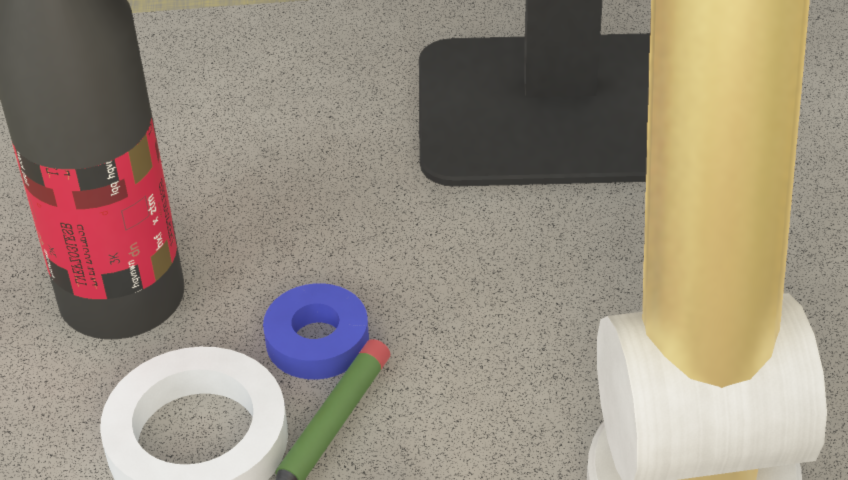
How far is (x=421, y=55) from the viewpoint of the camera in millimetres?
1260

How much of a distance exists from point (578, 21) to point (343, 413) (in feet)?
1.187

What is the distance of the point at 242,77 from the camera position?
1.262 meters

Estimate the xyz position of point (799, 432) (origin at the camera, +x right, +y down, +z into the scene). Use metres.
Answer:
(0.202, 0.104, 0.848)

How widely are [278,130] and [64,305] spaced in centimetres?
24.0

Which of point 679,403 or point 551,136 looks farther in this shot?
point 551,136

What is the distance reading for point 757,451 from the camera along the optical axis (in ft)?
2.792

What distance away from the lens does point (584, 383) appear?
102.6 cm

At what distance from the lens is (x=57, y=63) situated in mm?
900

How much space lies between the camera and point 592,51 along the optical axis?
1.187 meters

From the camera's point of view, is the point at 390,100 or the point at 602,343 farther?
the point at 390,100

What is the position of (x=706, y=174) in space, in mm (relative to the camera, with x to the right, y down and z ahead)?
(138, -32, 766)

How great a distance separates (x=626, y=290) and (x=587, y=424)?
0.400 feet

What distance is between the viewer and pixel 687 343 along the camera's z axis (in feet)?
2.711

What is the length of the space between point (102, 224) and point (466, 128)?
32.0 cm

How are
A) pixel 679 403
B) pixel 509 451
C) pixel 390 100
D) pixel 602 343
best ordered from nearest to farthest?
pixel 679 403
pixel 602 343
pixel 509 451
pixel 390 100

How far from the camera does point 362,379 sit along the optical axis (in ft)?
3.322

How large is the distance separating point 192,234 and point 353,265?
0.401 feet

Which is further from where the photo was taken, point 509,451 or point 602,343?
point 509,451

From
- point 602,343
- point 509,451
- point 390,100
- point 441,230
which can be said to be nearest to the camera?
point 602,343

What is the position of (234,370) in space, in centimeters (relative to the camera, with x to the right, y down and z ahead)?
(-12.2, 8.4, 101.0)

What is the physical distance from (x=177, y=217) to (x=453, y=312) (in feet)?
0.732

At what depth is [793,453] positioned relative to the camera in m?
0.860
